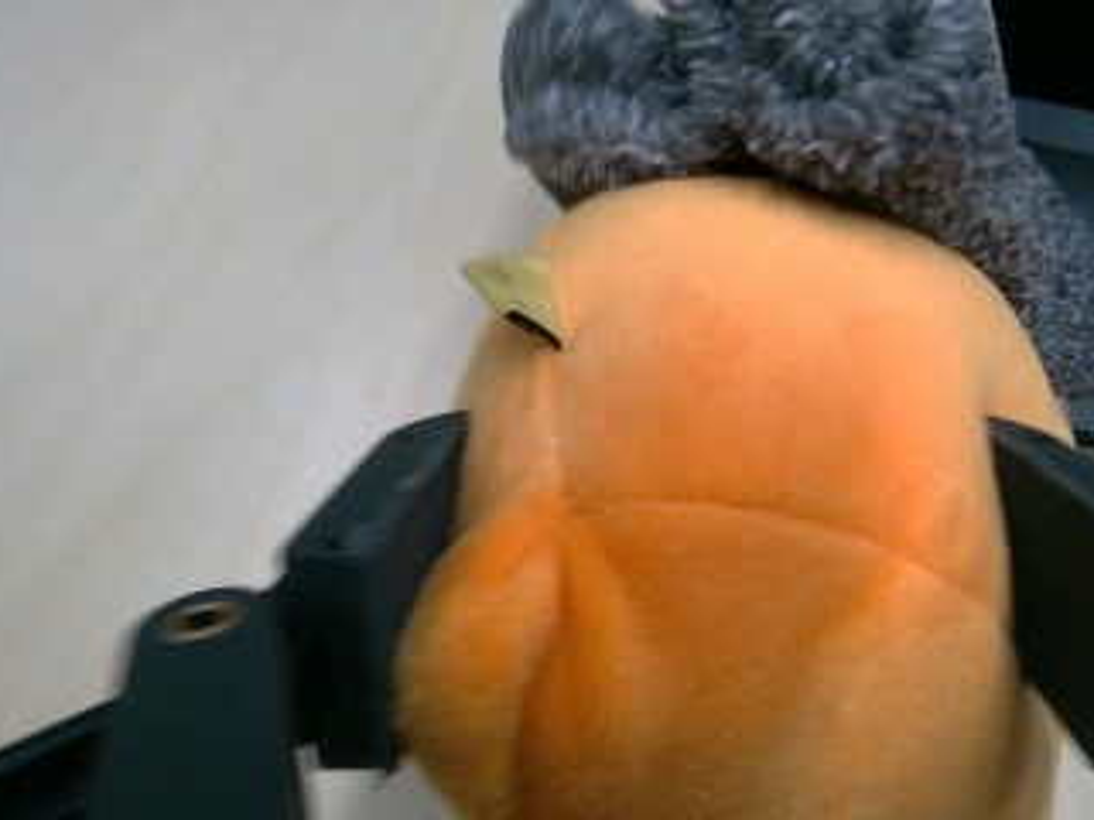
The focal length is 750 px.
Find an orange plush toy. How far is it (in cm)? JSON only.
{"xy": [709, 644], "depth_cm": 7.4}
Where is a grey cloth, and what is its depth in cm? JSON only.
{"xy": [835, 93], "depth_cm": 9.6}
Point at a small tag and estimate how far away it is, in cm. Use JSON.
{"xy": [507, 278], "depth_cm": 9.5}
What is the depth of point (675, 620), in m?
0.07
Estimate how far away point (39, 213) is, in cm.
27.9
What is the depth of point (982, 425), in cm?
9.3
